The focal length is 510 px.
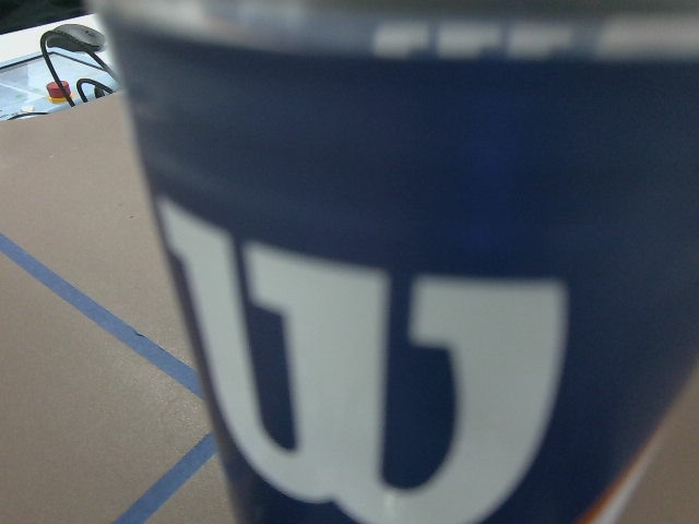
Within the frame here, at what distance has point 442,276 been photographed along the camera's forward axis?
142 mm

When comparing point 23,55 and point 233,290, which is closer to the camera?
point 233,290

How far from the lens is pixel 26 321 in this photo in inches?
11.55

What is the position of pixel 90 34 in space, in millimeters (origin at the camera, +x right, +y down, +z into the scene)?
(-500, -443, 972)

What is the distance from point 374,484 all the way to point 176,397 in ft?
0.493

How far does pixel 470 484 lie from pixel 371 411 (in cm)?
3.6

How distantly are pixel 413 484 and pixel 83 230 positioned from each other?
314 millimetres

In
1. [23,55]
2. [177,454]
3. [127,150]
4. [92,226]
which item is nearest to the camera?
[177,454]

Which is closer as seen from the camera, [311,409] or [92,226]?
[311,409]

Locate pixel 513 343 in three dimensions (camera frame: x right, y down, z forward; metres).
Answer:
(0.047, 0.023, 0.145)

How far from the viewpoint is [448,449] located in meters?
0.141

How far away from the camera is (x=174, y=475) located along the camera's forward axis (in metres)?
0.226

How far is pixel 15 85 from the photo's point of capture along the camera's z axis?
0.754m

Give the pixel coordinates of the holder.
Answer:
(415,273)

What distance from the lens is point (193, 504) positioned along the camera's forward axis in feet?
0.711

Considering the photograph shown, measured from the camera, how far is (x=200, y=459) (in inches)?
9.14

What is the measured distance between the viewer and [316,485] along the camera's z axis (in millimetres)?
143

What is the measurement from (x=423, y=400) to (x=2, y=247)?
1.093ft
